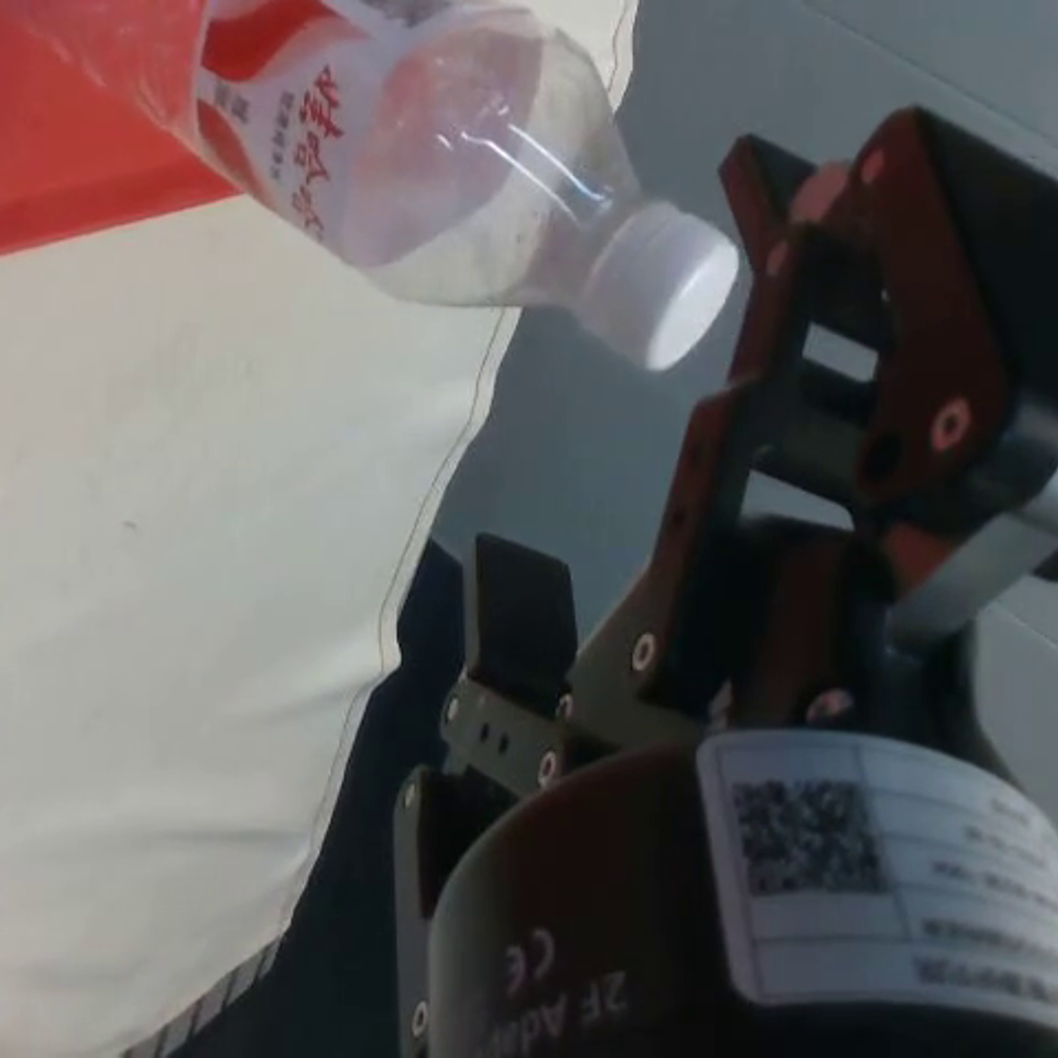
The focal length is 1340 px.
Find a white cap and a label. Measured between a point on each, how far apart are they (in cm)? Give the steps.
White cap: pixel (655, 292), depth ≈ 27.2 cm
Label: pixel (294, 71), depth ≈ 28.7 cm
Gap in the image plane ≈ 9.0 cm
Depth gap = 28.7 - 27.2 = 1.5 cm
Distance = √(gap in the image plane² + depth gap²) = √(9.0² + 1.5²) = 9.1 cm
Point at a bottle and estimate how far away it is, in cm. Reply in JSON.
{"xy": [435, 137], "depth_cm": 27.7}
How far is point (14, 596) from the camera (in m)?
0.570
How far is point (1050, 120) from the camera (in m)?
1.177
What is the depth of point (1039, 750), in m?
1.427
